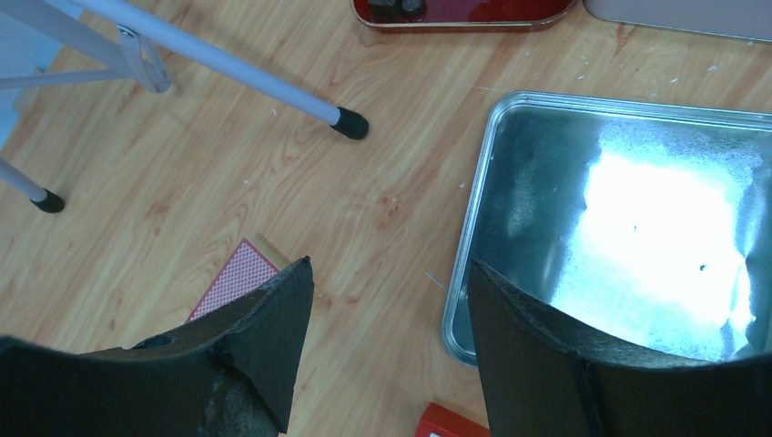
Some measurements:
- Forward gap along the gripper's axis between gripper tips and the red tray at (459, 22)?
- 8.3 inches
- Sideways distance, fingertips to the red tray?
- 1.9 inches to the right
